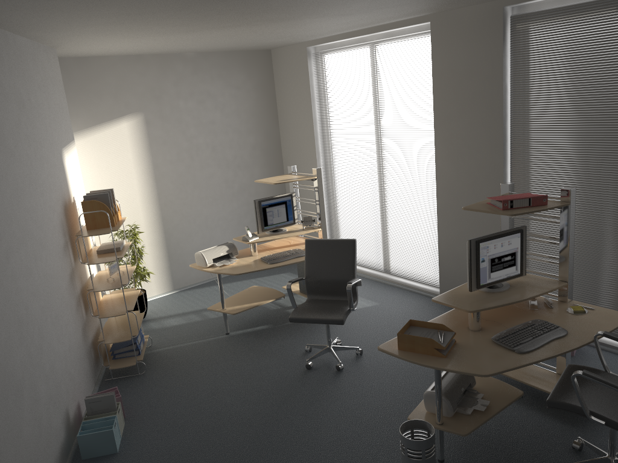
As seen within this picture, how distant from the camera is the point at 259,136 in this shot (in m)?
7.50

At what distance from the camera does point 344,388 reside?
14.4 feet

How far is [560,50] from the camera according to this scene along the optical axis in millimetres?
4406

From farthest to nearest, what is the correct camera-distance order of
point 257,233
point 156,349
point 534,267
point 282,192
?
point 282,192, point 257,233, point 156,349, point 534,267

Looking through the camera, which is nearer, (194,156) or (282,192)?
(194,156)

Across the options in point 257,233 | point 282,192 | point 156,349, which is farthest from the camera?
point 282,192

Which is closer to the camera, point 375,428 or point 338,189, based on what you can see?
point 375,428

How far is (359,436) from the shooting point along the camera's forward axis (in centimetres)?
377

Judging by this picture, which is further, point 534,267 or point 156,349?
point 156,349

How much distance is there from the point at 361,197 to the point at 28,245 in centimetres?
408

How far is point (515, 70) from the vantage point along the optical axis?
4752 mm

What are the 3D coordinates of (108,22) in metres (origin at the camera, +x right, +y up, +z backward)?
(-1.44, 1.51, -3.85)

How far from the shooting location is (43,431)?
3432mm

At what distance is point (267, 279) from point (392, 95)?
114 inches

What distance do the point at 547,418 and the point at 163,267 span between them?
4.82 m

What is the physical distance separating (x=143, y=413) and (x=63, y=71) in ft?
12.6

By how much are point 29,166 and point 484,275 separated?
10.9ft

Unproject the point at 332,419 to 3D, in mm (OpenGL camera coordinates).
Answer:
(178, -1405, -3986)

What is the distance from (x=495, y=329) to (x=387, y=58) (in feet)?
11.4

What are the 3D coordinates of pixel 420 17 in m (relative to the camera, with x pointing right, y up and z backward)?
(1.11, 2.14, -5.33)

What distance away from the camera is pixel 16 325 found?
10.6 ft

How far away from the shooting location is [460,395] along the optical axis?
3.51 m

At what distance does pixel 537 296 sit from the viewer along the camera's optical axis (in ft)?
12.0
